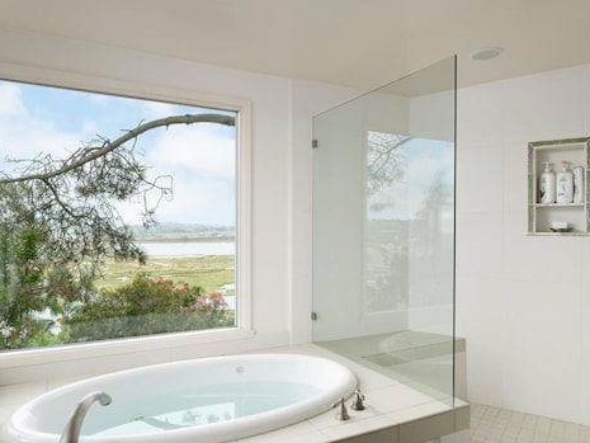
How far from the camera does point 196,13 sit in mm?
2305

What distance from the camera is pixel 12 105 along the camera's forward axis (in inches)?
101

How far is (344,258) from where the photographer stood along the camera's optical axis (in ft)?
10.2

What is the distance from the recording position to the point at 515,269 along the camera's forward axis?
3175 mm

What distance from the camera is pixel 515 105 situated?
3192 mm

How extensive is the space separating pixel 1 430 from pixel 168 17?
2016 mm

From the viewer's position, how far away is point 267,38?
2590 mm

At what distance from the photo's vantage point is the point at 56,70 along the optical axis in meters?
2.60

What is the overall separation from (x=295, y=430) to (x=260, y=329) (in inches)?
52.4

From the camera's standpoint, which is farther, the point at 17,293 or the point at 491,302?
the point at 491,302

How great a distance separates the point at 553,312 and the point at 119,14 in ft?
10.4

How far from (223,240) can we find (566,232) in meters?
2.30

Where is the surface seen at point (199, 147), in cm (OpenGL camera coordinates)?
(-64, 49, -310)

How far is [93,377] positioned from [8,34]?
1907 mm

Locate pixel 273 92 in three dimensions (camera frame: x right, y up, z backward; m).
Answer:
(-0.15, 0.92, -3.25)

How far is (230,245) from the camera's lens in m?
3.19

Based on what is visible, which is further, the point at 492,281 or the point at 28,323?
the point at 492,281

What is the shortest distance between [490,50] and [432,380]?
1.94 metres

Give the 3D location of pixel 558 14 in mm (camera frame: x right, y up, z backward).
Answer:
(1308, 1024, -2235)

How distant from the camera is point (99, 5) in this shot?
224 centimetres
